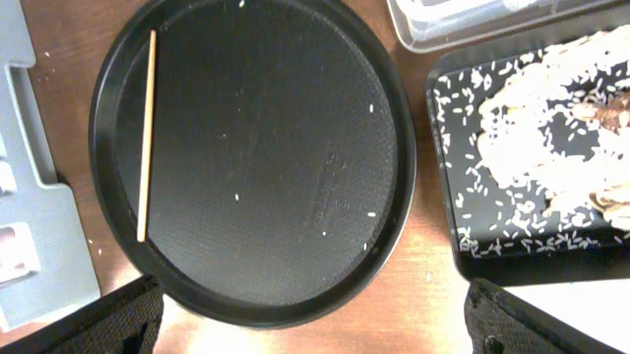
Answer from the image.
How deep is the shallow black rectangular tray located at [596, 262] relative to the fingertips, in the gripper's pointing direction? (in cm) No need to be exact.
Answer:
Roughly 13 cm.
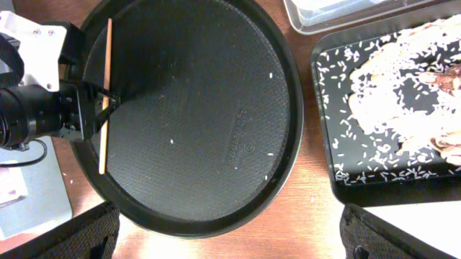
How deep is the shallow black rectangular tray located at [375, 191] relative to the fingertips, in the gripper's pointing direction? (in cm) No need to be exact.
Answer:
Roughly 14 cm.
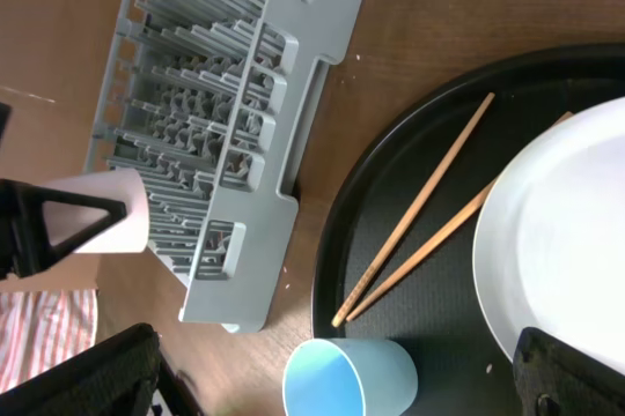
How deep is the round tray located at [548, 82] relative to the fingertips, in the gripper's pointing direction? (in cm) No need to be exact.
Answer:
Roughly 20 cm.
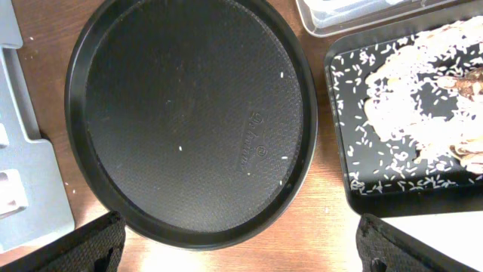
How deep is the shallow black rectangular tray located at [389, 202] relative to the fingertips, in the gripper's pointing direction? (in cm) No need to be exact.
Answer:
Roughly 14 cm.
